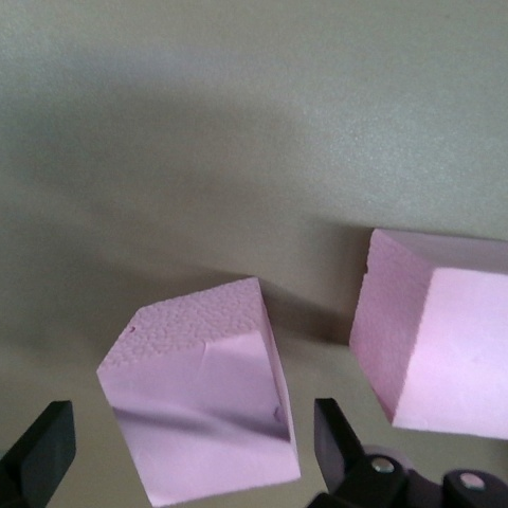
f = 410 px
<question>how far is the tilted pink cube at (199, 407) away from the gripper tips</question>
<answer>Estimated at 28mm.</answer>
